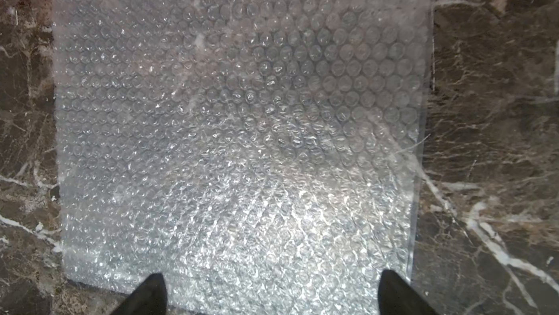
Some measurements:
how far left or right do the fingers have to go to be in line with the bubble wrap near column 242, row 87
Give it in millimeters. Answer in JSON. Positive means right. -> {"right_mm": -24}
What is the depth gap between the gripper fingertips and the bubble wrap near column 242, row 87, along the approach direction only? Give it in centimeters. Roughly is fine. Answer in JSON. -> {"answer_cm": 13}
